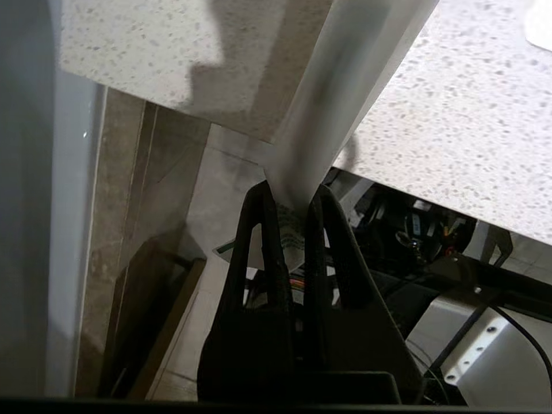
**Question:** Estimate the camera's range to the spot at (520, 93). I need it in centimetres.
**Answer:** Roughly 27.5 cm from the viewpoint.

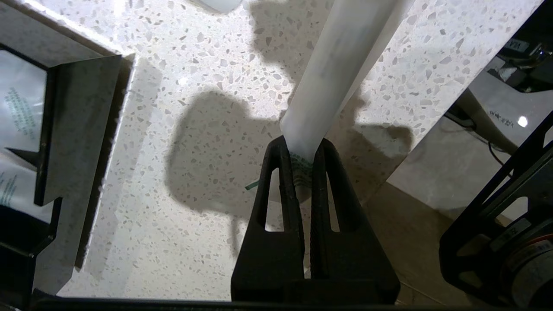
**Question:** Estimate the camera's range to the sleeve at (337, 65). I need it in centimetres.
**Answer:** Roughly 10.7 cm from the viewpoint.

